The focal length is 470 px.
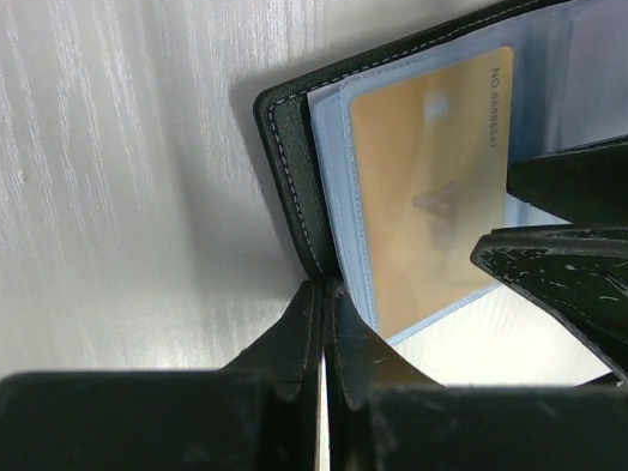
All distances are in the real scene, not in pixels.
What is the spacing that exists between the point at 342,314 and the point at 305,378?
3.7cm

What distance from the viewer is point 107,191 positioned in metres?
0.112

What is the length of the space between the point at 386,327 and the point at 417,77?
0.083 metres

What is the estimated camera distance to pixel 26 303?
116 millimetres

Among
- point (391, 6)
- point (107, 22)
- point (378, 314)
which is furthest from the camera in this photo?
point (378, 314)

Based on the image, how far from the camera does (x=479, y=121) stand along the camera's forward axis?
5.58 inches

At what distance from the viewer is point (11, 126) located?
9.9 cm

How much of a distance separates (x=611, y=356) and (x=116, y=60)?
14.2 cm

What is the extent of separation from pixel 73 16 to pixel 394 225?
99 millimetres

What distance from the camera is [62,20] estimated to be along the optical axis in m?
0.094

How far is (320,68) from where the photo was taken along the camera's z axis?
0.119 metres

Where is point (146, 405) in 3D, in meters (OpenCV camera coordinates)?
(-0.012, 0.012, 0.033)

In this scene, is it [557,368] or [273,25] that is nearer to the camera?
[273,25]

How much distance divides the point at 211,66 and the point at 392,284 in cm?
8.8

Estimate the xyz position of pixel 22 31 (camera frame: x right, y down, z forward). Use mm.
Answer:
(-58, -40, 92)

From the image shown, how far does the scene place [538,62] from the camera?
0.142 m

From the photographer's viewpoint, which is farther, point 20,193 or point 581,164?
point 581,164

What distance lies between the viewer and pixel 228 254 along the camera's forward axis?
13.3 centimetres

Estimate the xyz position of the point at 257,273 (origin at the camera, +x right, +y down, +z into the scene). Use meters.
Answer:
(-0.017, 0.011, 0.140)

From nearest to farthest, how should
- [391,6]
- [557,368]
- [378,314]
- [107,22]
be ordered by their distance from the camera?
[107,22] → [391,6] → [378,314] → [557,368]

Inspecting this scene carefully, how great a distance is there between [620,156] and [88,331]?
6.11 inches

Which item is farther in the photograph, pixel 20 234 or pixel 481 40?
pixel 481 40

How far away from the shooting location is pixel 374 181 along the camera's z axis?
0.135 meters
